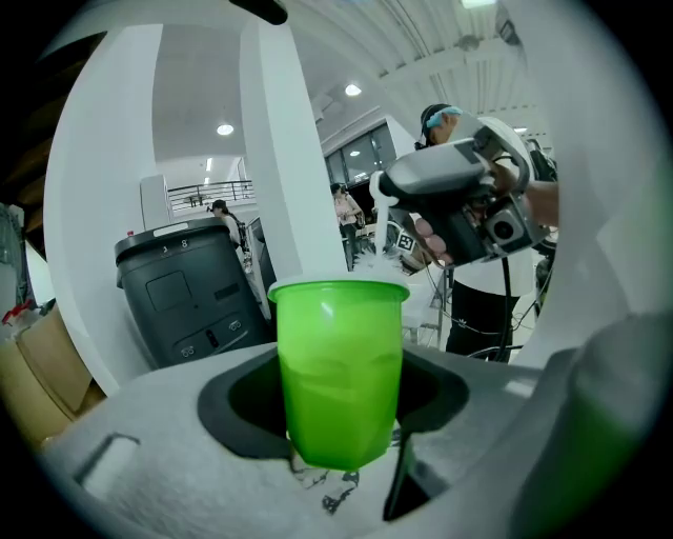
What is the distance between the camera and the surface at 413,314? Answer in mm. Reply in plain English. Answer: From the lens, the surface at 413,314 is about 526 millimeters away.
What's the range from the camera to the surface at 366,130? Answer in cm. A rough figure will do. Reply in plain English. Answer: The surface at 366,130 sits 377 centimeters from the camera.
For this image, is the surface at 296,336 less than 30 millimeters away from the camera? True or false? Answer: false
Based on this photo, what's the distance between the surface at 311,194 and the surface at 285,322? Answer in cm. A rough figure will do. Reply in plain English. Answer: The actual distance between the surface at 311,194 and the surface at 285,322 is close to 51 centimeters.
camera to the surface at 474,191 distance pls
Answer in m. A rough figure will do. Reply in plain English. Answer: Relative to the camera, the surface at 474,191 sits at a depth of 0.10 meters.
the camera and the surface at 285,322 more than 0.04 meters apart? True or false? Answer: true
